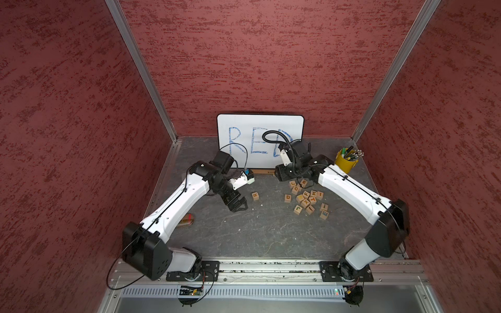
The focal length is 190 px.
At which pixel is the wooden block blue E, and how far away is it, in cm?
(324, 214), 88.6 cm
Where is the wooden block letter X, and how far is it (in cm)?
(305, 203), 91.5 cm
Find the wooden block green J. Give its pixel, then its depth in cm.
(298, 208), 90.0 cm
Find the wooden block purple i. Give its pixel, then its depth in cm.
(310, 209), 90.1 cm
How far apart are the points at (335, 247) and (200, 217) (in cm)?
62.3
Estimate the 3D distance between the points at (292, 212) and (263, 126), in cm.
44.1
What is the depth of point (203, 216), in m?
0.905
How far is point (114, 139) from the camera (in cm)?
74.5
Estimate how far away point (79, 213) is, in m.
0.601
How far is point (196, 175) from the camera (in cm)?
53.4
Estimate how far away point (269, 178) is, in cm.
103.6
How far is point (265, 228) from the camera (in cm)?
86.8
